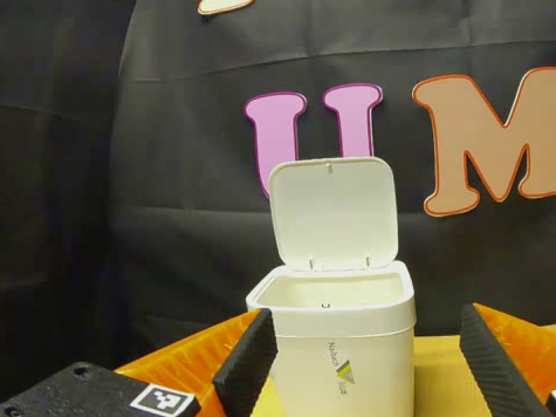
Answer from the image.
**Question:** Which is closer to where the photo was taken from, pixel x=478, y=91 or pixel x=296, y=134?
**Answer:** pixel x=478, y=91

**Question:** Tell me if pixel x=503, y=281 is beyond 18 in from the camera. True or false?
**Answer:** true

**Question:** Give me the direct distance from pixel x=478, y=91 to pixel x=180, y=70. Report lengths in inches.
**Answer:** 27.7 in

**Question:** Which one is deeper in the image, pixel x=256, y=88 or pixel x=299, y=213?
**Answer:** pixel x=256, y=88

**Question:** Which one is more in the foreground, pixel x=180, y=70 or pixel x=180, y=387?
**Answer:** pixel x=180, y=387

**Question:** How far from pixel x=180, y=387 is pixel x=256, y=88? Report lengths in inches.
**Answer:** 30.4 in

